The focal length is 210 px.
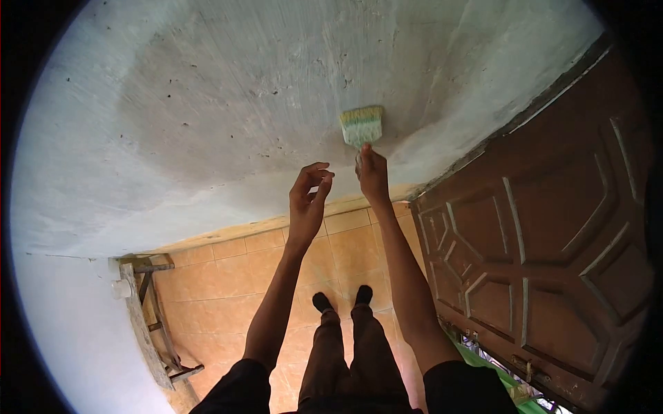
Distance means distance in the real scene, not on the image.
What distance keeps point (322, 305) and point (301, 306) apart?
0.15 metres

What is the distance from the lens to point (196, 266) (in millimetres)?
1443

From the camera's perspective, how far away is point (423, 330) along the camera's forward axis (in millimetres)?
310

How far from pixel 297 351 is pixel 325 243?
84.3 centimetres

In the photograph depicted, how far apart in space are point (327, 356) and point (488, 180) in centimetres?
88.8

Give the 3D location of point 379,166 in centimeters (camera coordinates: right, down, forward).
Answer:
(8.6, -9.7, 41.1)

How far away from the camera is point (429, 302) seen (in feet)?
1.10

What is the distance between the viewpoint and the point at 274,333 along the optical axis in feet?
1.11

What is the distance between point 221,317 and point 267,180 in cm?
144.2

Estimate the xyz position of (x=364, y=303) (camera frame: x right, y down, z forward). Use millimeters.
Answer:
(184, 578, 1303)

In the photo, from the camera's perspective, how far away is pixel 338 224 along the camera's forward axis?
1388 millimetres

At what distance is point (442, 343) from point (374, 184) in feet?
1.05

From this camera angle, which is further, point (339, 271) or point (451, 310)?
point (339, 271)

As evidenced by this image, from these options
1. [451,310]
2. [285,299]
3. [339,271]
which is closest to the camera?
[285,299]

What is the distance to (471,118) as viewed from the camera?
39.0 centimetres

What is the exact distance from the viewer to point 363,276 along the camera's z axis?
4.351 feet

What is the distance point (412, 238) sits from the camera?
57.34 inches

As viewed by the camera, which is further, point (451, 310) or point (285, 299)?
point (451, 310)

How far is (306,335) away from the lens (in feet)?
4.33

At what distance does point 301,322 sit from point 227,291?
0.62 metres

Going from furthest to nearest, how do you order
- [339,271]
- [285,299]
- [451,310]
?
[339,271]
[451,310]
[285,299]

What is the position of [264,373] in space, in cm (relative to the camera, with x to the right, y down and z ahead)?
(-14.3, 31.3, 31.5)
